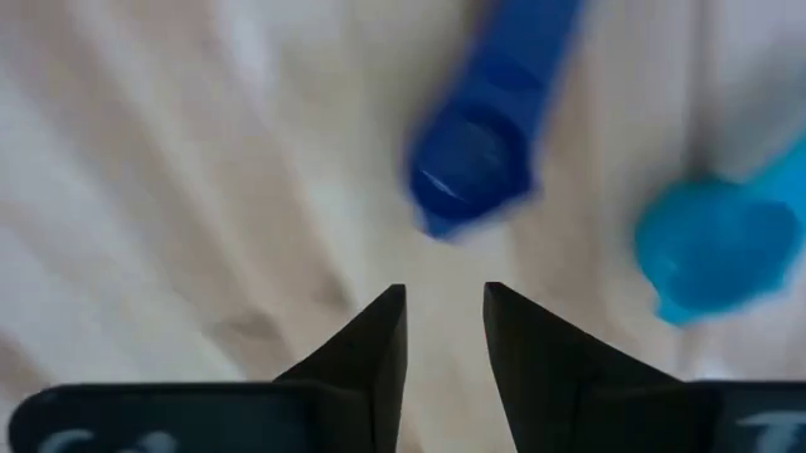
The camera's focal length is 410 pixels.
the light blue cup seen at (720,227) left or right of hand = right
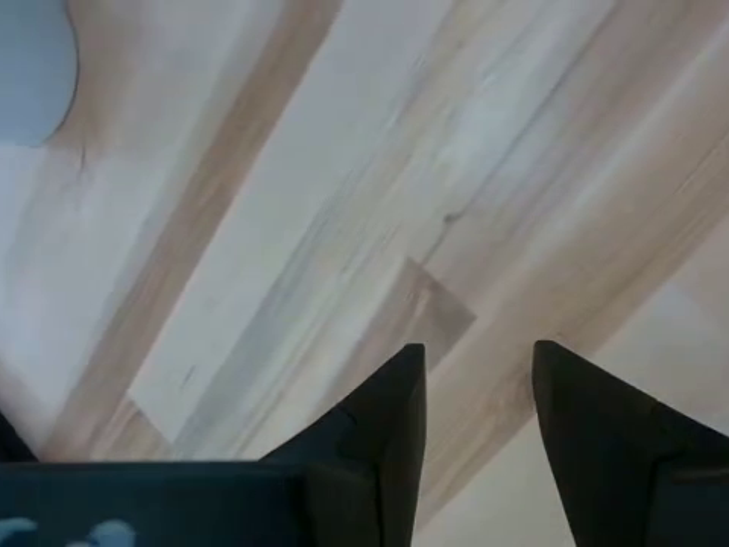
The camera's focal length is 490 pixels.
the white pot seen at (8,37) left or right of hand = left
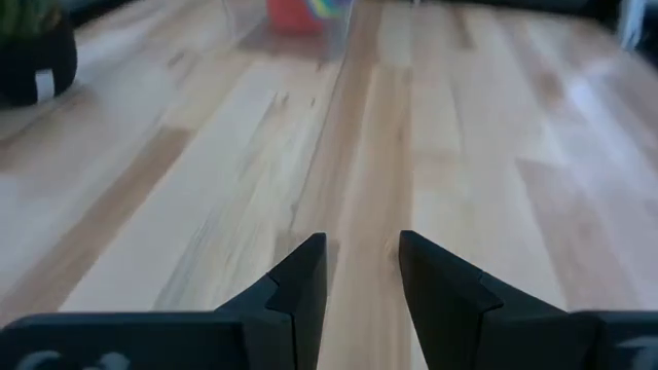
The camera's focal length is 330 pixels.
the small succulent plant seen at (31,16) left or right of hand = left
